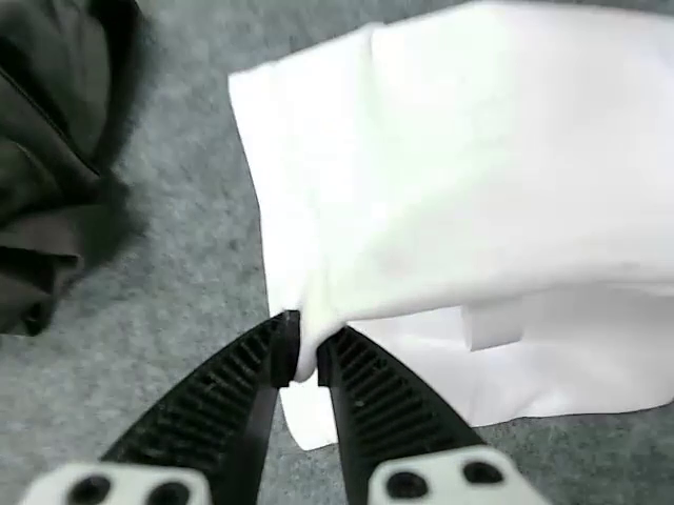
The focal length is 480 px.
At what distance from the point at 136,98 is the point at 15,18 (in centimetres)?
4.9

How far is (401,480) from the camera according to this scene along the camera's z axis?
0.07 meters

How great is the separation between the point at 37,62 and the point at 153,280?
93 millimetres

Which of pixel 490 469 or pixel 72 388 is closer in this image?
pixel 490 469

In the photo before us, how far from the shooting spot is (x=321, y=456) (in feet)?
0.62

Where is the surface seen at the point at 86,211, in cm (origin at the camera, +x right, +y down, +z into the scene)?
(-8.7, -1.3, 17.7)

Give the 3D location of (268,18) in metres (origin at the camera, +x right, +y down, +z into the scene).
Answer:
(-0.022, -0.090, 0.189)

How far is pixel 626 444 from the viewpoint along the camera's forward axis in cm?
17.6

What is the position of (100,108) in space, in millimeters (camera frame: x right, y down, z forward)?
(-89, -55, 191)

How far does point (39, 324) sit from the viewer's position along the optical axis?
0.20 m

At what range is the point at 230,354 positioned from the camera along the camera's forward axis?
10.8 cm

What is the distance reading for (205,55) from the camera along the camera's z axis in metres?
0.19

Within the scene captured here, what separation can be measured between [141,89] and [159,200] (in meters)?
0.04

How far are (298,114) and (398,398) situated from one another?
11.7 cm

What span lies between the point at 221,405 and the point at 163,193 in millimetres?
124

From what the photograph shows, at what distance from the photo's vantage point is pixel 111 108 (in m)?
0.20

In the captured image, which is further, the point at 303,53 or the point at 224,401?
the point at 303,53

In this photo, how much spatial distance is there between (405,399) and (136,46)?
176mm

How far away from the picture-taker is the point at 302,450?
0.623ft

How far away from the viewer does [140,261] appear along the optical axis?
19.7cm
